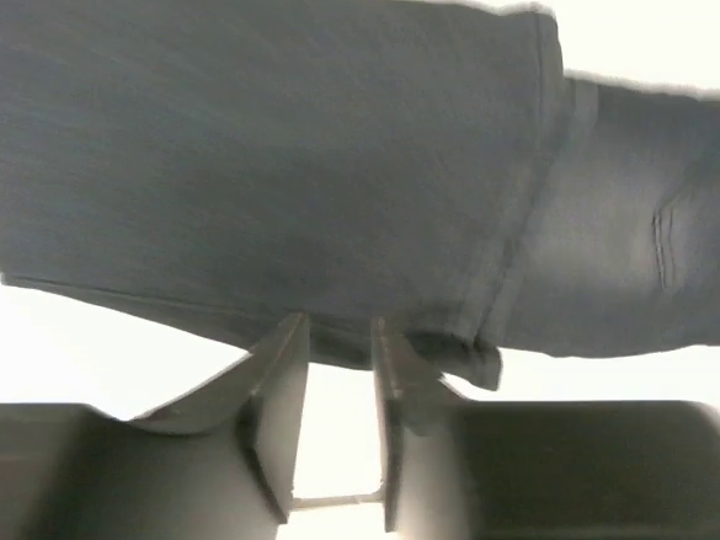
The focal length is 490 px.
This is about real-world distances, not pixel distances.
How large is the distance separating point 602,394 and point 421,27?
12.93 inches

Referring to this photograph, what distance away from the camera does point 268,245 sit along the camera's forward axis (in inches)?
11.00

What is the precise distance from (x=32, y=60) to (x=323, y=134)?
15.0 cm

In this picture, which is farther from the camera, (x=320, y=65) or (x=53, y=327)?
(x=53, y=327)

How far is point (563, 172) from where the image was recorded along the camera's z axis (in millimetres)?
294

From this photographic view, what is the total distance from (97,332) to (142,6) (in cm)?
19.7

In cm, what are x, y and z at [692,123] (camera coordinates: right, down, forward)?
(20.6, -9.1, 29.7)

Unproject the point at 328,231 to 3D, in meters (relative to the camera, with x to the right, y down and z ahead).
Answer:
(-0.019, -0.022, 0.282)

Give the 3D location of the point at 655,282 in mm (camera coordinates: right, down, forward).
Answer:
(205, 9, 334)

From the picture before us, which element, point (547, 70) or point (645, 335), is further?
point (645, 335)

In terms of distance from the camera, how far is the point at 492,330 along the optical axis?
335 mm

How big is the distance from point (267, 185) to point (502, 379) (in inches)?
9.06

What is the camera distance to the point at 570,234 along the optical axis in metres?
0.312

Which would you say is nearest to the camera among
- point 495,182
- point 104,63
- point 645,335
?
point 104,63

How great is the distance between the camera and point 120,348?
12.48 inches

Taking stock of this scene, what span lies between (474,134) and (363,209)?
2.98 inches

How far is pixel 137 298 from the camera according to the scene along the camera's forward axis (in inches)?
11.82

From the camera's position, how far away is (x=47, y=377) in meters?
0.316

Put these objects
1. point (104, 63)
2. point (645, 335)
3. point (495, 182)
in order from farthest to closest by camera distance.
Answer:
point (645, 335)
point (495, 182)
point (104, 63)

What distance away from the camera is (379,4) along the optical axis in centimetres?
25.7

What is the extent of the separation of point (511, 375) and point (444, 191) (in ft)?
0.555

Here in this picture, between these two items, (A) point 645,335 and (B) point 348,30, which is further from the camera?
(A) point 645,335

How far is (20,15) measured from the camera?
0.232 m
